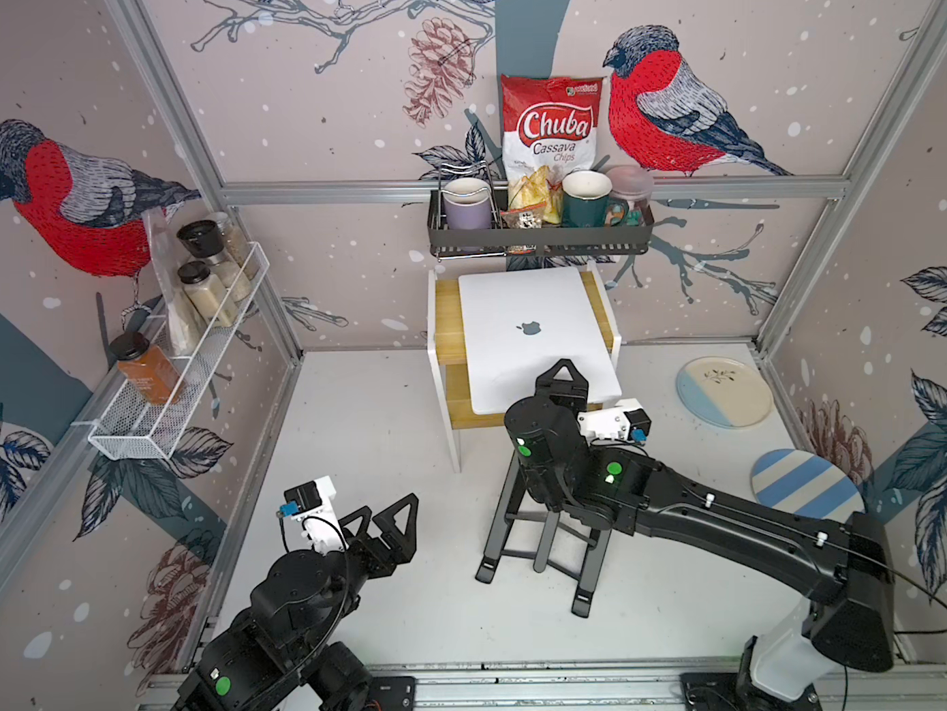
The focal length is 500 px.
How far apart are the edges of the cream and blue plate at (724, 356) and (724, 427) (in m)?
0.19
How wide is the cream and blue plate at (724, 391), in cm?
21.7
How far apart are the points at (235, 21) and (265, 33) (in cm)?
4.3
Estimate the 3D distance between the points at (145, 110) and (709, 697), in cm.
127.4
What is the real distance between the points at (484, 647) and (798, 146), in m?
1.04
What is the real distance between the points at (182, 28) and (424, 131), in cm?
38.7
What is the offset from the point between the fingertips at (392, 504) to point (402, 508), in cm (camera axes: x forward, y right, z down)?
-5.6, 2.6, -0.9
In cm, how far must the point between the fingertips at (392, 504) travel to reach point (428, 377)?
20.2
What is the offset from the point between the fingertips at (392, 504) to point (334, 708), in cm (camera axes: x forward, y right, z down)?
-4.8, -6.4, 24.8
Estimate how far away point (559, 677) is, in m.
0.78
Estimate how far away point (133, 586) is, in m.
0.77
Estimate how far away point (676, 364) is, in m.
1.19
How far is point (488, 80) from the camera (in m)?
0.84
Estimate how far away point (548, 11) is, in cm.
77.2
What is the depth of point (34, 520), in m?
0.56
